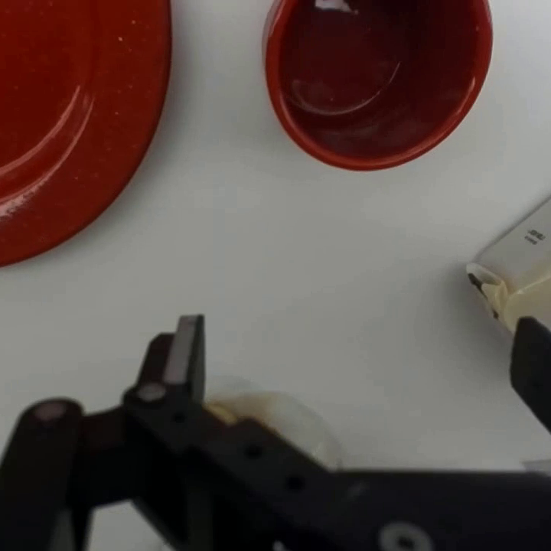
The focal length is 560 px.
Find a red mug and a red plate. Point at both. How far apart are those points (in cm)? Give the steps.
Red mug: at (376, 63), depth ≈ 30.2 cm
Red plate: at (37, 79), depth ≈ 29.5 cm
Difference across the image ≈ 18.0 cm
Depth difference = 30.2 - 29.5 = 0.7 cm
Straight-line distance = √(difference across the image² + depth difference²) = √(18.0² + 0.7²) = 18.0 cm
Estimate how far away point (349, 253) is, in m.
0.354
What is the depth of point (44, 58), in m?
0.291
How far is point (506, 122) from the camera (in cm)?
32.4
